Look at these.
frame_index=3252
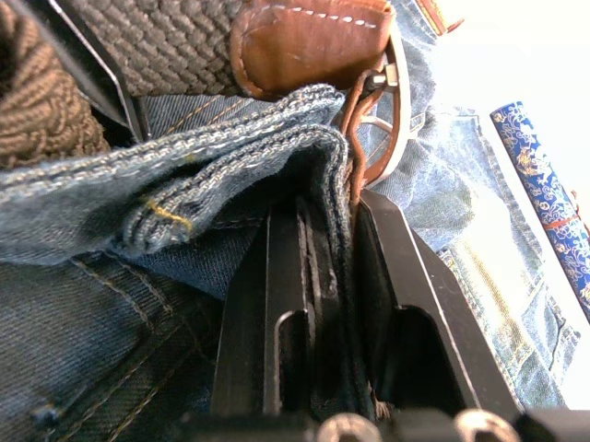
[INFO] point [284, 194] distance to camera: 0.09 m
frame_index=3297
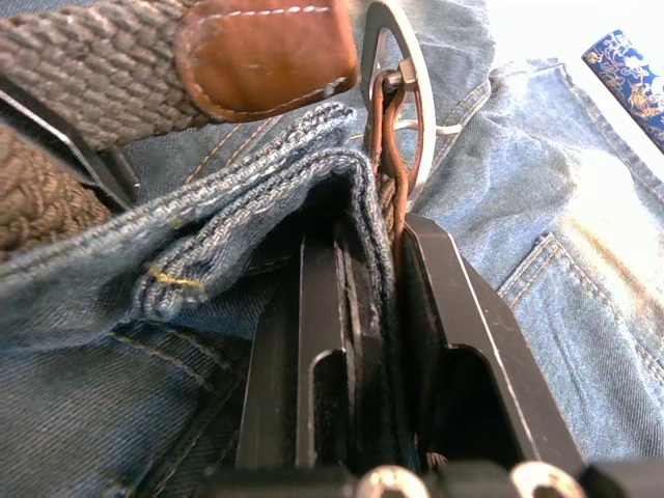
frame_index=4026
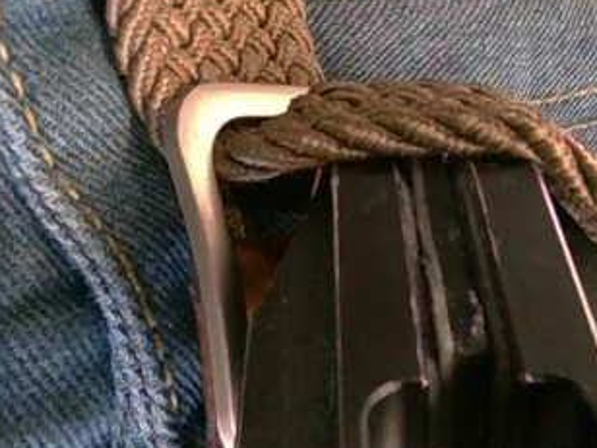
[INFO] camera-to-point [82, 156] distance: 0.09 m
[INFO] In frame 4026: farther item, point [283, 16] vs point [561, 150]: point [283, 16]
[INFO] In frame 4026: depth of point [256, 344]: 0.06 m
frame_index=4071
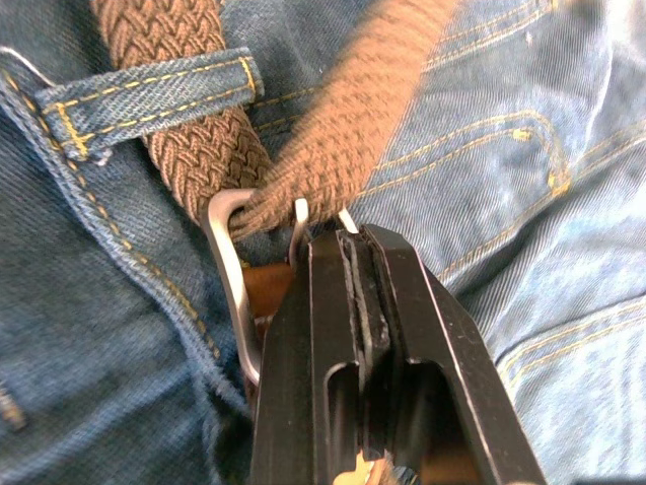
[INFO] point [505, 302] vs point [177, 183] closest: point [177, 183]
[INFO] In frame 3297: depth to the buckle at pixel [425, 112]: 0.08 m
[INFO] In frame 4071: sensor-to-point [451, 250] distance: 0.13 m
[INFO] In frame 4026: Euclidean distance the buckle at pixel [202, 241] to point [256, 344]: 0.02 m
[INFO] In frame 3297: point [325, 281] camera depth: 0.07 m
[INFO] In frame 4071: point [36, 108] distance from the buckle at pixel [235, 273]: 0.05 m
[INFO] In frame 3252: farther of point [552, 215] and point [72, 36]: point [552, 215]
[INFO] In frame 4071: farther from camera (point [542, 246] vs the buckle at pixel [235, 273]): point [542, 246]
